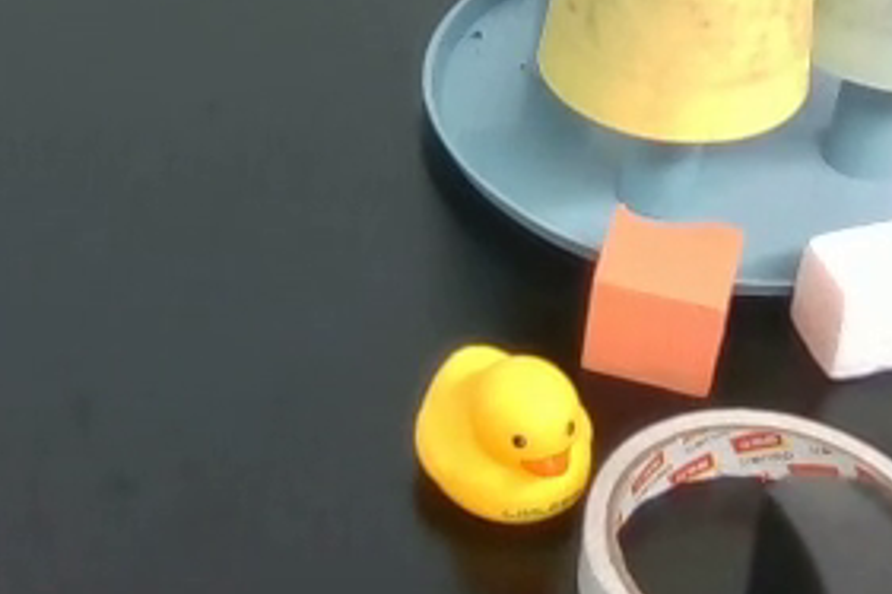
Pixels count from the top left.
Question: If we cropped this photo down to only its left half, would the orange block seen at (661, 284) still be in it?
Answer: no

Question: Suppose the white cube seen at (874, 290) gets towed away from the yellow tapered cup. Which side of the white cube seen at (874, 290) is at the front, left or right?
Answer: right

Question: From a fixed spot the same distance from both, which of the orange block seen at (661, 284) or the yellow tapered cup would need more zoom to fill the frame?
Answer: the orange block

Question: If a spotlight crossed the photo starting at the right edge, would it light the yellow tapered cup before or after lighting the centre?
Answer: before

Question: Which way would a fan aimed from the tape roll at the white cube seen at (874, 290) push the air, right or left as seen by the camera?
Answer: right

